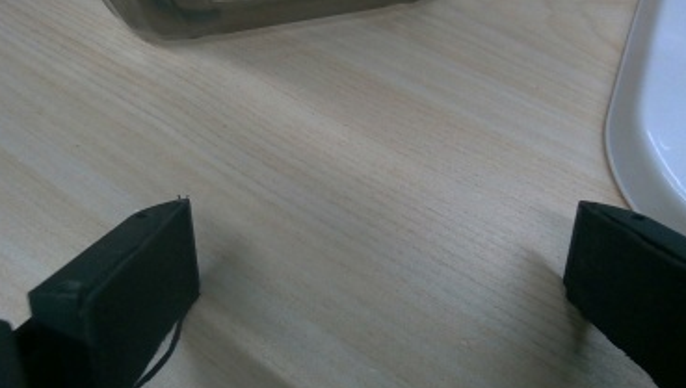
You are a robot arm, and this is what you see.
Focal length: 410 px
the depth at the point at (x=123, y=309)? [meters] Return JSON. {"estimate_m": 0.061}
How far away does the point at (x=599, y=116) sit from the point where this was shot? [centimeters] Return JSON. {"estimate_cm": 12.1}
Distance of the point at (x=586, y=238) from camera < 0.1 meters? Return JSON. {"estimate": true}
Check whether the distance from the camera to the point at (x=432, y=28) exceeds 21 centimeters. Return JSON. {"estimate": false}
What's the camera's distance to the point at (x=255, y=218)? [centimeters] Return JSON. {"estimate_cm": 10.6}
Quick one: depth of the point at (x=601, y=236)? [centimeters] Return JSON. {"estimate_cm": 7.4}
